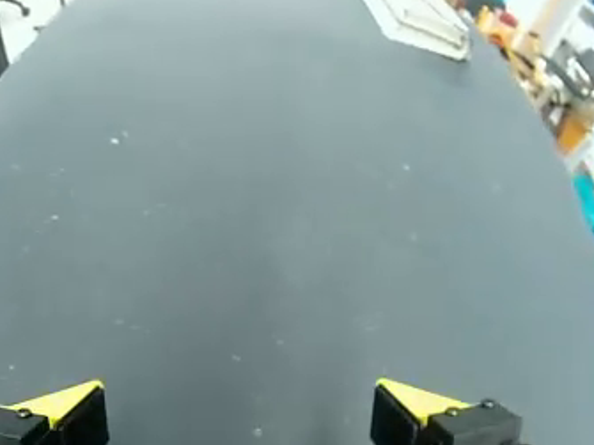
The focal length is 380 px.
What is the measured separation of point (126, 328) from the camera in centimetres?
17.4

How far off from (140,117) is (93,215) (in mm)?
93

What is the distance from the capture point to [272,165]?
26.4 centimetres

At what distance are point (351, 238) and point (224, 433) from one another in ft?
0.478

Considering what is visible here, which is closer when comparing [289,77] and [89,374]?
[89,374]

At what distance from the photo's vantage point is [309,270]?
0.226m

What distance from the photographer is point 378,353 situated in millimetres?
208

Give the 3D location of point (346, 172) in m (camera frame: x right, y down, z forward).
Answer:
(0.038, -0.037, 0.282)

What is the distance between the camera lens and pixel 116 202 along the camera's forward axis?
21.2cm

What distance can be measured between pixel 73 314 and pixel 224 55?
26.9 centimetres

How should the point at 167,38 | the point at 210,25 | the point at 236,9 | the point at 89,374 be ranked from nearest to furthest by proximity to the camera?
1. the point at 89,374
2. the point at 167,38
3. the point at 210,25
4. the point at 236,9

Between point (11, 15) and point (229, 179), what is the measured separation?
2384 mm

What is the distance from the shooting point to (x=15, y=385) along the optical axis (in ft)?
0.445

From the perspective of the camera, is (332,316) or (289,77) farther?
(289,77)

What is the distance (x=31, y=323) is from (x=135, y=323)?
5.9 cm

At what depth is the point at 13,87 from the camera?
0.243 meters

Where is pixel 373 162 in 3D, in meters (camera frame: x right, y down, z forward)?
(0.062, -0.049, 0.299)

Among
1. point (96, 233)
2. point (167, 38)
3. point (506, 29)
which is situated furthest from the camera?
point (506, 29)

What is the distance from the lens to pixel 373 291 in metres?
0.231

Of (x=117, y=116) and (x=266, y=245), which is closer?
(x=266, y=245)

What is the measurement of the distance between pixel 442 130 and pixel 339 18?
0.218m

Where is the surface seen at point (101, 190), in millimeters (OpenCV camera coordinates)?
(-122, -22, 214)

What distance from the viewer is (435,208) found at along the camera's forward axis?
292 mm
